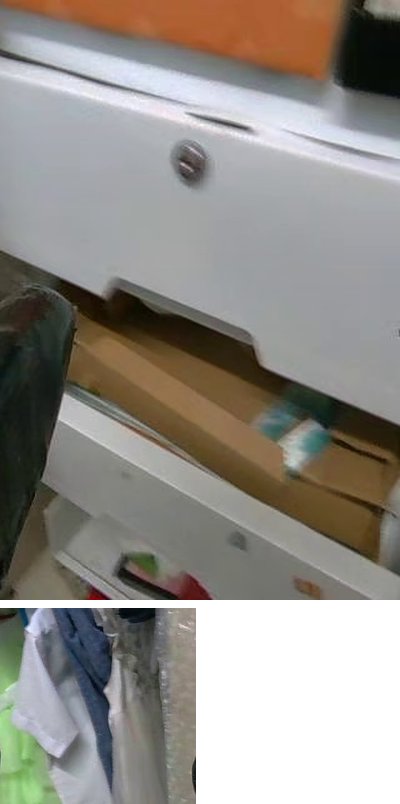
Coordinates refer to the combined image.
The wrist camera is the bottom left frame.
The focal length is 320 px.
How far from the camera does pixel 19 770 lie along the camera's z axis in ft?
2.070

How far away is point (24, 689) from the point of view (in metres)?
0.500

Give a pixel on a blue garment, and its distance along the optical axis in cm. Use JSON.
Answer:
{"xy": [83, 643], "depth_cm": 42.9}

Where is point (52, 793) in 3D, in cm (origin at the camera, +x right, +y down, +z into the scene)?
(-8.7, 16.7, 59.0)

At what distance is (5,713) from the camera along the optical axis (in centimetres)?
66.4

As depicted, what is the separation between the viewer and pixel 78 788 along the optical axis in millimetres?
516

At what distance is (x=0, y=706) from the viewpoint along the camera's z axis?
67.2cm

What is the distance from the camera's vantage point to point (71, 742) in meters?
0.493

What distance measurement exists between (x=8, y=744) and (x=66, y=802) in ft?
0.639

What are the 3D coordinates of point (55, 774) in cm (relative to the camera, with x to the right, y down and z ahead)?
(-7.3, 11.6, 52.3)

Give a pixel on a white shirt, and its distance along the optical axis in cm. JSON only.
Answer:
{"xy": [62, 737], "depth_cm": 49.0}

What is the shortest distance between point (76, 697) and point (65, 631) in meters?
0.103

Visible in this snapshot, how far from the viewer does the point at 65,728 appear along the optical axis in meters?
0.485

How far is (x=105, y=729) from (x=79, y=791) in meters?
0.124

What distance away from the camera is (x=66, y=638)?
43.8 centimetres

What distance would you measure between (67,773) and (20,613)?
29.2 centimetres
